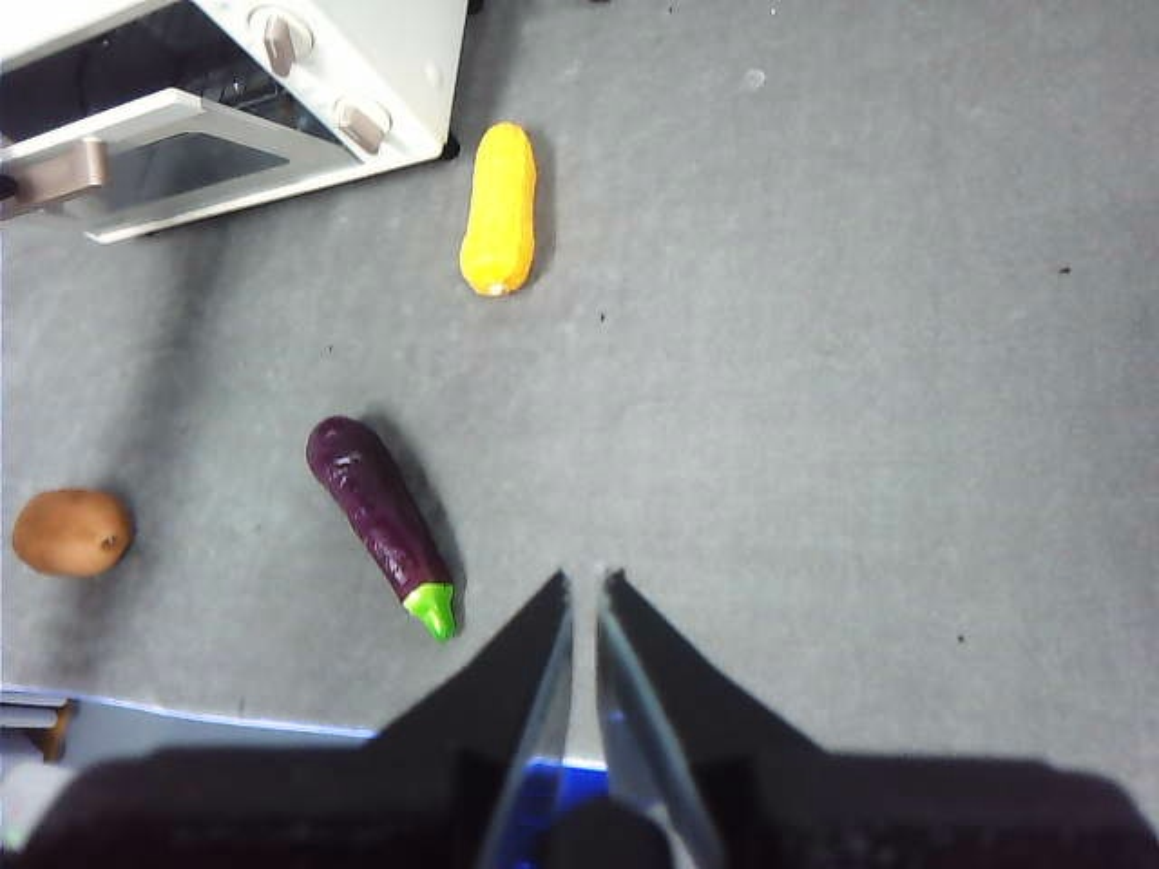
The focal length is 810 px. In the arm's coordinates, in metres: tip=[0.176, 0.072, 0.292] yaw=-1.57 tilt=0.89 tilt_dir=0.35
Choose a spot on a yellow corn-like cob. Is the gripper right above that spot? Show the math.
Yellow corn-like cob: at (500, 209)
Spot straight below the gripper: (833, 744)
Error right in the picture ~ -0.164 m
Error up in the picture ~ 0.320 m
Picture right, in the arm's axes = (cos(yaw), sin(yaw)) = (cos(-1.57), sin(-1.57)) = (0.001, -1.000)
Picture up, in the arm's axes = (-sin(yaw), cos(yaw)) = (1.000, 0.001)
Move = error right * picture right + error up * picture up = -0.164 * (0.001, -1.000) + 0.320 * (1.000, 0.001) = (0.320, 0.164) m
Goal = tip + move = (0.176, 0.072) + (0.320, 0.164) = (0.496, 0.236) m
Length of the move = sqrt(0.320**2 + 0.164**2) = 0.360 m
Lined up (within 0.02 m)? 0.360 >= 0.02, so no
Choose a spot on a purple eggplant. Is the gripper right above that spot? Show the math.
Purple eggplant: at (375, 524)
Spot straight below the gripper: (833, 744)
Error right in the picture ~ -0.245 m
Error up in the picture ~ 0.124 m
Picture right, in the arm's axes = (cos(yaw), sin(yaw)) = (cos(-1.57), sin(-1.57)) = (0.001, -1.000)
Picture up, in the arm's axes = (-sin(yaw), cos(yaw)) = (1.000, 0.001)
Move = error right * picture right + error up * picture up = -0.245 * (0.001, -1.000) + 0.124 * (1.000, 0.001) = (0.124, 0.245) m
Goal = tip + move = (0.176, 0.072) + (0.124, 0.245) = (0.300, 0.317) m
Length of the move = sqrt(0.124**2 + 0.245**2) = 0.275 m
Lined up (within 0.02 m)? 0.275 >= 0.02, so no
